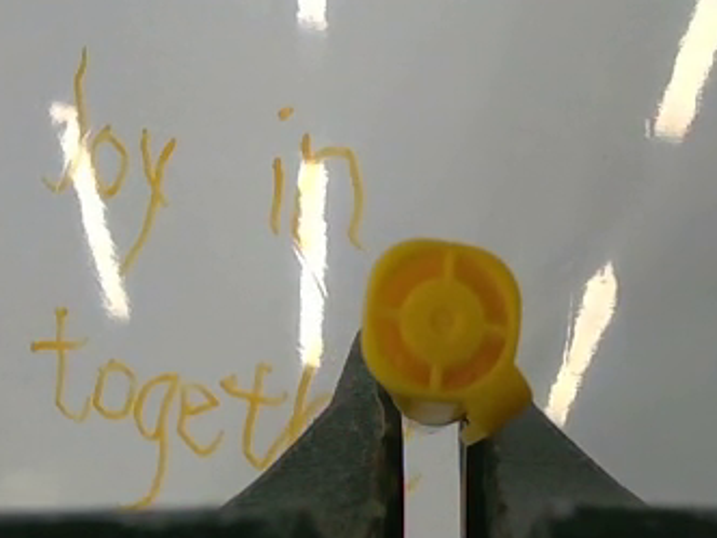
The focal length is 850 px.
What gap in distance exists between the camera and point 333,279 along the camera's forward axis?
27.0 centimetres

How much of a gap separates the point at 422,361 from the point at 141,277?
24.7cm

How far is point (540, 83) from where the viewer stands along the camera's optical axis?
23.0cm

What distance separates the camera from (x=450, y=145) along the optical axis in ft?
0.803

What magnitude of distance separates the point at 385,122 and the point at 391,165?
0.51 inches

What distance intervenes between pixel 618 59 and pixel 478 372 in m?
0.171

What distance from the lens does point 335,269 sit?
269 mm

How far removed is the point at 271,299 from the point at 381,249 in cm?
4.4

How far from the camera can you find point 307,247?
273 mm

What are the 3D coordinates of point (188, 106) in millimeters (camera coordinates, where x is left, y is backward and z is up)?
(55, -284, 53)

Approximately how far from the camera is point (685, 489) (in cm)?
23.1

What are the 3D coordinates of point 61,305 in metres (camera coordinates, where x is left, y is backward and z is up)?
(0.109, -0.325, -0.013)

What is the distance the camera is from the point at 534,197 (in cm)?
23.6

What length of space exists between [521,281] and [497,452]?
0.143 m

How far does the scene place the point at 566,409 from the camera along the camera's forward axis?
24.2 cm

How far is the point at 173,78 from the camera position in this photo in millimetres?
285

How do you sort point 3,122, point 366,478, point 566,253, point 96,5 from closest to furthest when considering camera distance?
point 366,478, point 566,253, point 96,5, point 3,122

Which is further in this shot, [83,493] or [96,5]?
[83,493]

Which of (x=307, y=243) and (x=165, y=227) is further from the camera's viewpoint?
(x=165, y=227)

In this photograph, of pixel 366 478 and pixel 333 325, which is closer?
pixel 366 478

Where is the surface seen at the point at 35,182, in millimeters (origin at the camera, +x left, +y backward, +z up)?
(117, -320, 32)

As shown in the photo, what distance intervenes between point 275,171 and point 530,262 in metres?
0.088

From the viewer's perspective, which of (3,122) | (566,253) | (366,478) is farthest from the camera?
(3,122)
